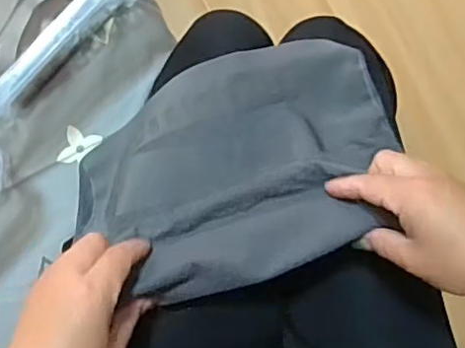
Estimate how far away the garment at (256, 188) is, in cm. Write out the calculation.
Edge pixels: (75, 236), (385, 111)
Actual span ≈ 28.2 cm
Span in the image = √((385 − 75)² + (236 − 111)²) = 334 px
Focal length ≈ 610 px
Depth = focal length × actual span ÷ span in the image = 610 × 28.2 ÷ 334 = 51.5 cm
